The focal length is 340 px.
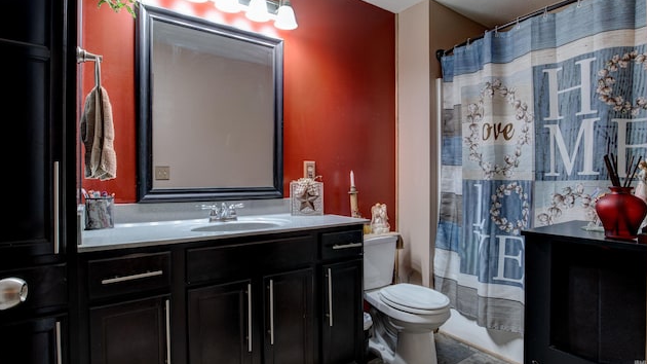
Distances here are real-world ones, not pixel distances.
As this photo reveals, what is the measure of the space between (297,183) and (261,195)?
0.77ft

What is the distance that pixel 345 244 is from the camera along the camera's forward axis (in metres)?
1.84

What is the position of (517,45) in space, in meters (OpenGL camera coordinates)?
(1.17, 0.82, -2.08)

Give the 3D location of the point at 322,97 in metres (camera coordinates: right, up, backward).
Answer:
(0.00, 0.58, -2.36)

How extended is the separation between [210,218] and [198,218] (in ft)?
0.28

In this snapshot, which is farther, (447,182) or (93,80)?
(447,182)

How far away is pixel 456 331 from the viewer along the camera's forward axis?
7.93 ft

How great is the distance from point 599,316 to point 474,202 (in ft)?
3.21

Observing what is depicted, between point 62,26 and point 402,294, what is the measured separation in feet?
6.41

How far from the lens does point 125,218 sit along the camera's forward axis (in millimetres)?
1670

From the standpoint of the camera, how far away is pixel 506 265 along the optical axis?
2.08m

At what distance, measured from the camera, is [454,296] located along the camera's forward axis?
7.79ft

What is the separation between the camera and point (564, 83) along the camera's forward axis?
1.85 metres

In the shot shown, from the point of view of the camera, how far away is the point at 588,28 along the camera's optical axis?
1748 mm

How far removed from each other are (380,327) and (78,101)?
2.03 m

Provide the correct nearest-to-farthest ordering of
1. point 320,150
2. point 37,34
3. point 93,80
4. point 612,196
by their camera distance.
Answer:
point 37,34 → point 612,196 → point 93,80 → point 320,150

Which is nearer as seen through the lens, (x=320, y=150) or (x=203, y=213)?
(x=203, y=213)

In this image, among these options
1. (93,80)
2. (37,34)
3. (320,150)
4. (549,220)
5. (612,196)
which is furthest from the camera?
(320,150)

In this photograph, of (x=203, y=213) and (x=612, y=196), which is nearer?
(x=612, y=196)

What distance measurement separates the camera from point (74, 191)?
115 cm

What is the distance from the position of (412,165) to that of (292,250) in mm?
1344

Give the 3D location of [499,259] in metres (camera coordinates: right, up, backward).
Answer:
(1.08, -0.48, -2.11)

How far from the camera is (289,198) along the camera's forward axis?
86.2 inches
